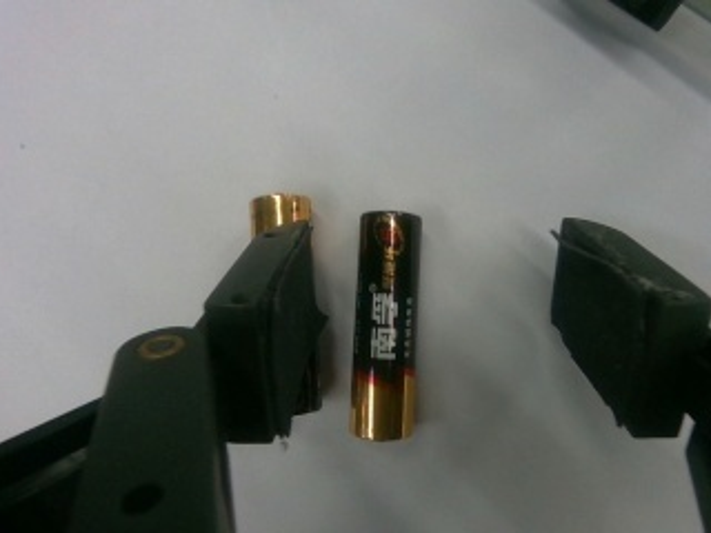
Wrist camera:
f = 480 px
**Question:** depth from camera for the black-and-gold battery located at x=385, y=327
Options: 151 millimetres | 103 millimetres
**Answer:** 103 millimetres

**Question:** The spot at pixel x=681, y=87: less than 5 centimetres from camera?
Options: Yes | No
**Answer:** No

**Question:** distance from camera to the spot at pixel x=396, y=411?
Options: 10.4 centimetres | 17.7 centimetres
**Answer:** 10.4 centimetres

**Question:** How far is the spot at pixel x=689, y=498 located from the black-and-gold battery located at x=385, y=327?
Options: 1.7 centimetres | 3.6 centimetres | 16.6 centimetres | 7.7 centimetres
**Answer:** 7.7 centimetres

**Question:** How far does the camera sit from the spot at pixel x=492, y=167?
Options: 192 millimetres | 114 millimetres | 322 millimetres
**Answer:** 114 millimetres

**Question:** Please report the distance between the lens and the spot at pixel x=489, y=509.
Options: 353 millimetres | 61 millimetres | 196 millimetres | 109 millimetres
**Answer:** 109 millimetres

